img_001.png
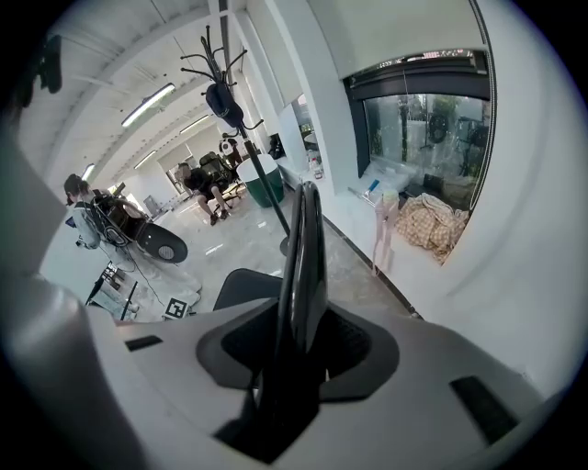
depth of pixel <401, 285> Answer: 2.1 feet.
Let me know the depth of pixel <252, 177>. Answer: 6.2 feet.
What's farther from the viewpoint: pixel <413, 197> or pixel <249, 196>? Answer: Pixel <249, 196>.
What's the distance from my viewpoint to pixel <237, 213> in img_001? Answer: 8.0 feet.
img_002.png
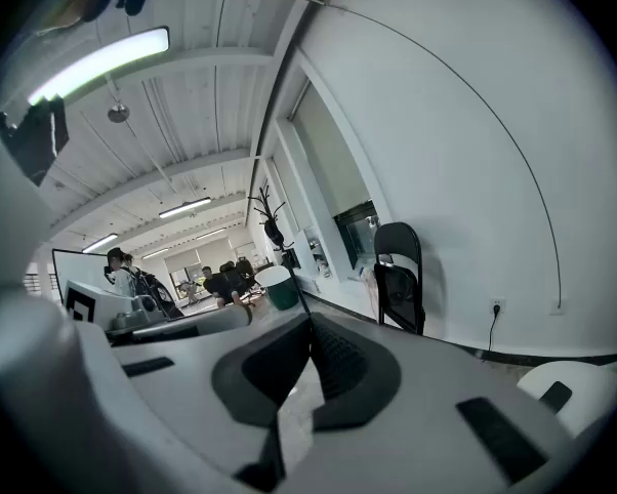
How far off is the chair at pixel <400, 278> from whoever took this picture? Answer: 2.6 feet.
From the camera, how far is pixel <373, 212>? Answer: 4.4 feet.
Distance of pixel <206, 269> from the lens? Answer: 9.7 feet.
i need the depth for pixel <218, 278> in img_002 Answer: 10.0 feet.
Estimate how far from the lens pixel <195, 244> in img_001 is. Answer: 7.0 feet.
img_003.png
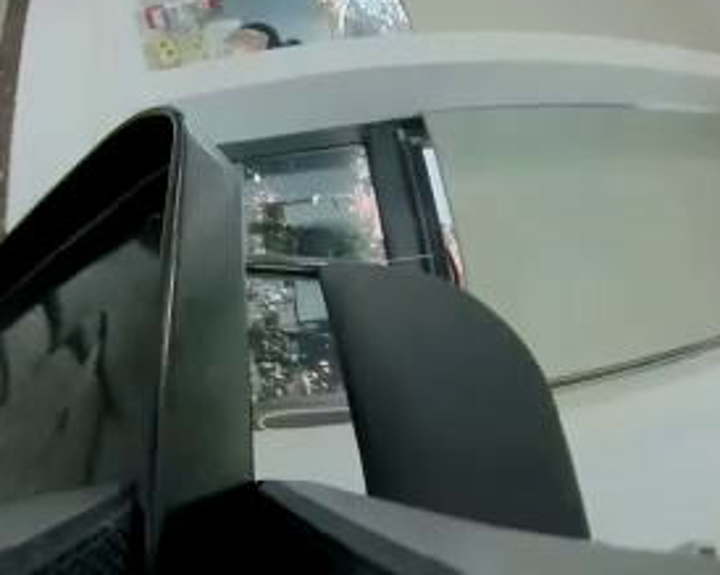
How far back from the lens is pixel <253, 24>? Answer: 4.1 feet.
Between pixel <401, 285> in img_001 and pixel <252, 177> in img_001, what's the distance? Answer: 6.8 feet.
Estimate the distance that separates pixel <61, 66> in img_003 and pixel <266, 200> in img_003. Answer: 2.3 feet.
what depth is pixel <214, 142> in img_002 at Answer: 6.3 feet.
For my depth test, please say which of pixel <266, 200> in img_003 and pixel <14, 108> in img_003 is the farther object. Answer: Pixel <266, 200> in img_003.
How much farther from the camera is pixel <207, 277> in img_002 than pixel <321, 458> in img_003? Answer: 7.2 feet.
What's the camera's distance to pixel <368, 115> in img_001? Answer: 2.3 feet.
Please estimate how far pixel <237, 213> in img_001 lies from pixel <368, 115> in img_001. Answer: 7.8 feet.
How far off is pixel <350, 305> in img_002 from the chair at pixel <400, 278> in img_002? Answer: 3.4 feet.
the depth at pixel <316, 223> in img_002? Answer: 5.5 feet.
